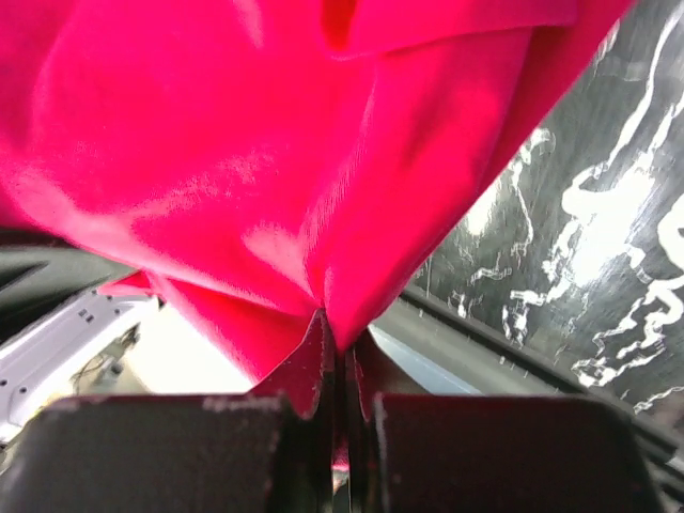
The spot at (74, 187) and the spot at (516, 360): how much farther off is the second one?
Close to 20.5 centimetres.
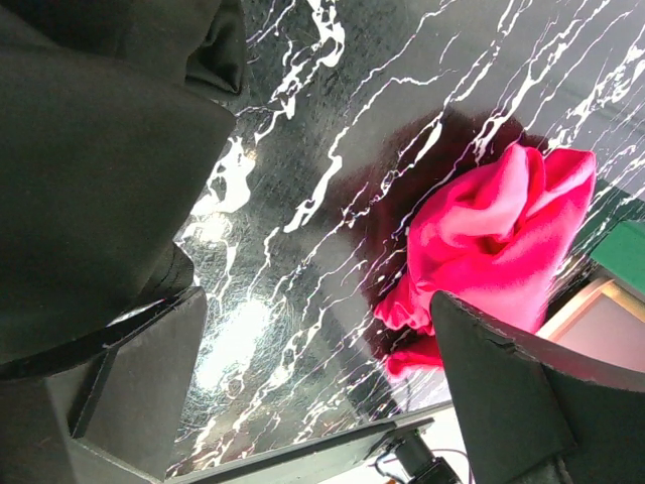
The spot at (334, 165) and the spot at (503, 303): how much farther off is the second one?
Close to 6.2 centimetres.
